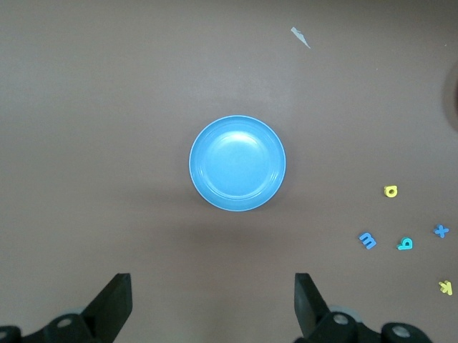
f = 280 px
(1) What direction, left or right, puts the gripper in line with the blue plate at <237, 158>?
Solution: right
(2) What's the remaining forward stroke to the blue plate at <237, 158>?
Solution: 421 mm
